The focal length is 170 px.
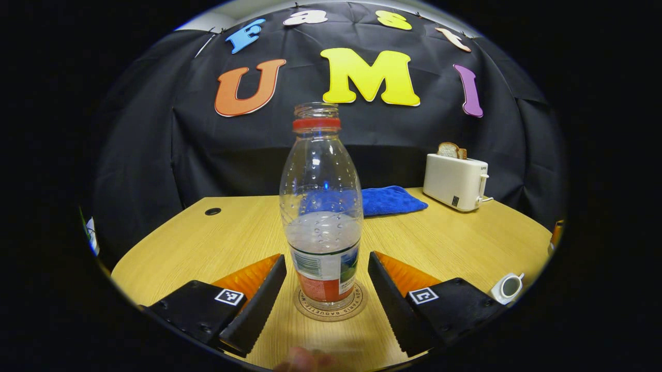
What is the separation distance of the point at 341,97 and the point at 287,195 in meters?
0.500

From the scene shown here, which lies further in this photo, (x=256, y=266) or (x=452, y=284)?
(x=256, y=266)

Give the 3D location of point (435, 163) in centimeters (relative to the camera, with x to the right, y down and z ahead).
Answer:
(31.9, -9.2, 42.4)

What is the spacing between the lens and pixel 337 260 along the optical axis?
0.104 metres

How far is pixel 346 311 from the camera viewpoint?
0.405 feet

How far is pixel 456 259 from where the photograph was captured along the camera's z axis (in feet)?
0.605

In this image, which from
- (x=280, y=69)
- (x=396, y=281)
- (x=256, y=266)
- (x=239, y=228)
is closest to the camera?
(x=396, y=281)

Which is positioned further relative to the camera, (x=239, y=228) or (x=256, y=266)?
(x=239, y=228)

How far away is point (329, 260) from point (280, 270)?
0.051m

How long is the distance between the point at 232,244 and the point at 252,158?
0.350 m

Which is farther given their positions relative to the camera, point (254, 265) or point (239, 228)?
point (239, 228)

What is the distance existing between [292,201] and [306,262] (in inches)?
2.02

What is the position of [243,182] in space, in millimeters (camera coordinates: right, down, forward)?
(-307, -32, 527)

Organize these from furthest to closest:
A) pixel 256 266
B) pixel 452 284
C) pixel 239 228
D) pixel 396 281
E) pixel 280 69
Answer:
pixel 280 69 > pixel 239 228 > pixel 256 266 > pixel 396 281 > pixel 452 284

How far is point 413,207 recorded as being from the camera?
1.229 feet

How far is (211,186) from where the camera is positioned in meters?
0.536

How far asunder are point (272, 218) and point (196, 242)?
0.192 meters

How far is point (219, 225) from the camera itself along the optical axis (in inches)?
12.60

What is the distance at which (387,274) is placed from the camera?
100 millimetres

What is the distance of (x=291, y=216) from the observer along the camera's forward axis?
102mm

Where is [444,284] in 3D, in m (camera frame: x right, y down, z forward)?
(0.068, 0.064, 0.065)

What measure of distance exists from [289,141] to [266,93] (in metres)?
0.222

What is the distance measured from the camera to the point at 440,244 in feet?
0.757
